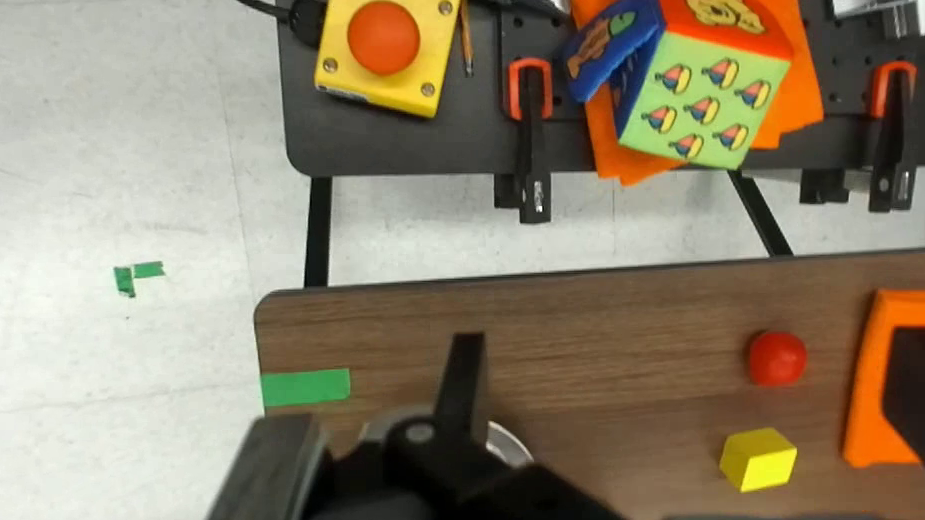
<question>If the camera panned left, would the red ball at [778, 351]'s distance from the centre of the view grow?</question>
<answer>yes</answer>
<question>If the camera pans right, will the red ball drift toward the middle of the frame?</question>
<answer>yes</answer>
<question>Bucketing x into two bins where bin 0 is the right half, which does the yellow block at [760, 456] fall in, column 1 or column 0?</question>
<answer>column 0</answer>
